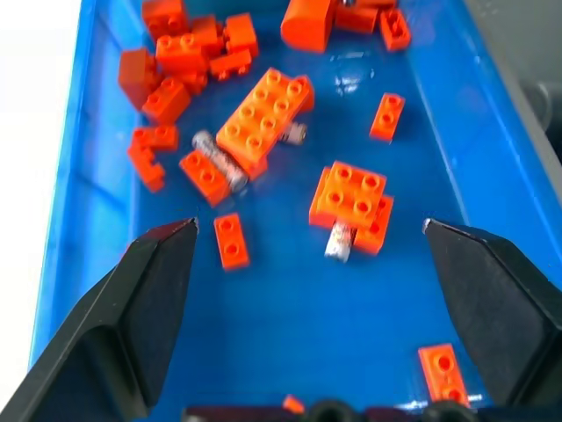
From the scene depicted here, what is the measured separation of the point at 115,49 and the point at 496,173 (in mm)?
242

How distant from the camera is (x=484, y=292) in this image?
7.3cm

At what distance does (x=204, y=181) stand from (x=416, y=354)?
15.1 centimetres

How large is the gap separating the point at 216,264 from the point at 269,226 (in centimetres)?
3.9

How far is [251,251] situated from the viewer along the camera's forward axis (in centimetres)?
20.8

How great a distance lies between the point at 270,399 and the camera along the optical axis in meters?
0.178

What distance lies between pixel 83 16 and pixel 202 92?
8.3 cm

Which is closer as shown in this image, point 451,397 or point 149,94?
point 451,397

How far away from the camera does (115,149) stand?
0.210 meters

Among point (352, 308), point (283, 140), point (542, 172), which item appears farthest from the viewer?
point (283, 140)

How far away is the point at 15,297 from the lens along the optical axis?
202mm

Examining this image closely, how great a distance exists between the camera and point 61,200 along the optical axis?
160 mm

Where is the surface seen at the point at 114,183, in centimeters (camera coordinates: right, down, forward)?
(-9.7, -1.9, 20.3)

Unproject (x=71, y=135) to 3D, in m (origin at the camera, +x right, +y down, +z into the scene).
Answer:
(-0.106, -0.041, 0.175)

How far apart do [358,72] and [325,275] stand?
0.487 ft

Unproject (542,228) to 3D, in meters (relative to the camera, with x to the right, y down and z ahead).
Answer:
(0.114, 0.005, 0.150)

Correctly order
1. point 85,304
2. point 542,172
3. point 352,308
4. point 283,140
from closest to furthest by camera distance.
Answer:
point 85,304 → point 542,172 → point 352,308 → point 283,140

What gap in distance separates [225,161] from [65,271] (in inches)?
4.17

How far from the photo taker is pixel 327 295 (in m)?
0.197

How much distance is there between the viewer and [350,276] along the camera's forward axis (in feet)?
0.657

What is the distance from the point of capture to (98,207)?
0.184 meters

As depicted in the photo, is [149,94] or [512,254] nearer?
[512,254]

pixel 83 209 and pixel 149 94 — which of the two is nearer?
pixel 83 209
